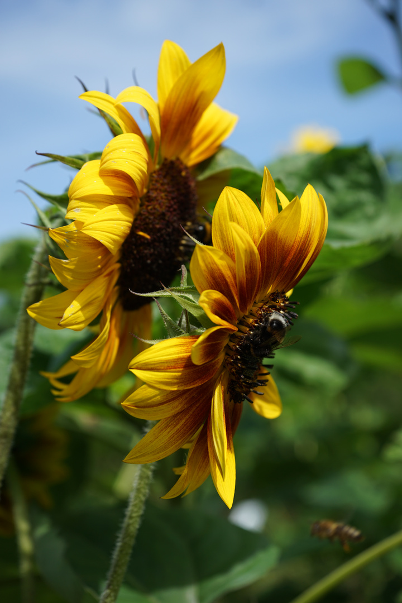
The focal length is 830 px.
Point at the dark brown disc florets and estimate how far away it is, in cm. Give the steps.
Pixel: (158, 234)
Endpoints: (131, 309), (182, 163)
Span in the image = √((182 − 131)² + (309 − 163)²) = 155 px
Physical span ≈ 4.4 cm
Depth = focal length × physical span / span in the image = 830 × 4.4 / 155 = 23.6 cm
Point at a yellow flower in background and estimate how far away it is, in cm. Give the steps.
Pixel: (134, 215)
Endpoints: (63, 400), (218, 46)
Span in the image = √((218 − 63)² + (400 − 46)²) = 386 px
Physical span ≈ 10.7 cm
Depth = focal length × physical span / span in the image = 830 × 10.7 / 386 = 23.0 cm
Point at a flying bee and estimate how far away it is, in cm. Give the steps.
Pixel: (336, 532)
Endpoints: (311, 526), (363, 539)
Span in the image = √((363 − 311)² + (539 − 526)²) = 54 px
Physical span ≈ 1.7 cm
Depth = focal length × physical span / span in the image = 830 × 1.7 / 54 = 26.1 cm
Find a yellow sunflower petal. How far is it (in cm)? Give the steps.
Pixel: (190, 100)
Endpoints: (162, 154), (221, 43)
Span in the image = √((221 − 162)² + (154 − 43)²) = 126 px
Physical span ≈ 3.5 cm
Depth = focal length × physical span / span in the image = 830 × 3.5 / 126 = 23.1 cm
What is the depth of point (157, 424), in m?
0.198
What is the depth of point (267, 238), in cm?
20.3
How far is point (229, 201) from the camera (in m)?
0.198
